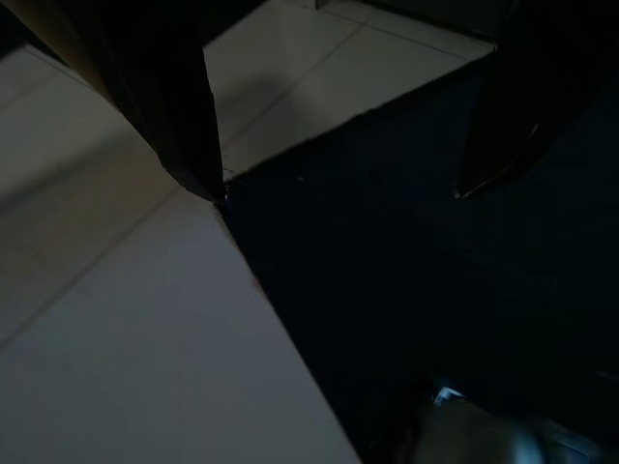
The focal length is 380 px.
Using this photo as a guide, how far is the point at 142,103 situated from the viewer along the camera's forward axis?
7.0cm

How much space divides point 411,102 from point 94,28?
0.813 metres

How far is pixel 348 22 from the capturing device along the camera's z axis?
3.030ft

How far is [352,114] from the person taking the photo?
31.55 inches

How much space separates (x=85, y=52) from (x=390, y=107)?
79.9 cm

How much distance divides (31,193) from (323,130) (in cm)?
64.1

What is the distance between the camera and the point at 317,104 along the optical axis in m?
0.822

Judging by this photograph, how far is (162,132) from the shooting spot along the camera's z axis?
7.5cm

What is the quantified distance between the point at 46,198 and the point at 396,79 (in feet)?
2.613

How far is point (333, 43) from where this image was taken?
897 millimetres

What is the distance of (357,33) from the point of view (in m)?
0.905

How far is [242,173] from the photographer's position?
0.754 m

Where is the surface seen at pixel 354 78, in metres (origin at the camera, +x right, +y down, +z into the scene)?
(0.099, -0.354, 0.841)

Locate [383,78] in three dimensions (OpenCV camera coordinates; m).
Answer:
(0.162, -0.351, 0.835)

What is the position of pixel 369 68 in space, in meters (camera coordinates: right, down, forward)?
(0.135, -0.382, 0.850)

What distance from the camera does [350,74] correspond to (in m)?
0.846

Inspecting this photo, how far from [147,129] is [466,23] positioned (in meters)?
1.002
